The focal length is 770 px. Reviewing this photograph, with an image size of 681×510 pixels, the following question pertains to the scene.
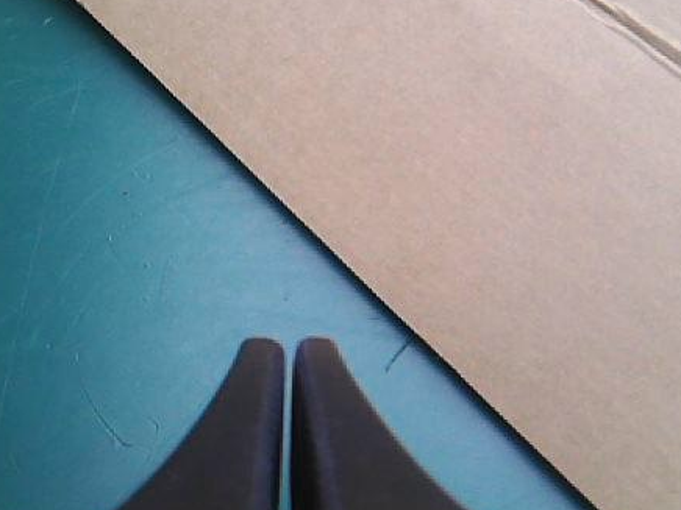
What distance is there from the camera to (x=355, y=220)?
229 mm

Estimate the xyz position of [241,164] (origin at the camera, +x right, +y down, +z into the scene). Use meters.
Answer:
(-0.030, -0.028, 0.234)

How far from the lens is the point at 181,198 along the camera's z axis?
229 millimetres

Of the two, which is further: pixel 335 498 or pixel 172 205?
pixel 172 205

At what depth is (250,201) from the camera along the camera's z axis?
0.230 m

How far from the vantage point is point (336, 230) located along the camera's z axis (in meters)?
0.228

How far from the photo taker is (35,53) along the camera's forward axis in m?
0.242

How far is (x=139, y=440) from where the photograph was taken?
8.20 inches

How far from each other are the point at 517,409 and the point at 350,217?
0.069 metres

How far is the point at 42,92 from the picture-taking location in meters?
0.238

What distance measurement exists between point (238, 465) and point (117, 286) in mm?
148

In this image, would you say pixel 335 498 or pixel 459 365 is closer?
pixel 335 498

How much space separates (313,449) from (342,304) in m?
0.133

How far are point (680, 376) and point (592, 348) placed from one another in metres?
0.023

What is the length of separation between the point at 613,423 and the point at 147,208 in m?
0.142

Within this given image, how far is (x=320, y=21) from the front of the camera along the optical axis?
0.249 m

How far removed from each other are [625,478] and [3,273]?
0.178m

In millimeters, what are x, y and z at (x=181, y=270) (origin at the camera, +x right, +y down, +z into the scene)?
(-46, 5, 223)

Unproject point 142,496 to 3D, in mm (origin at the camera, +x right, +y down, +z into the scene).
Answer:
(-19, 24, 77)

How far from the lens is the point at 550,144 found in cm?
24.0
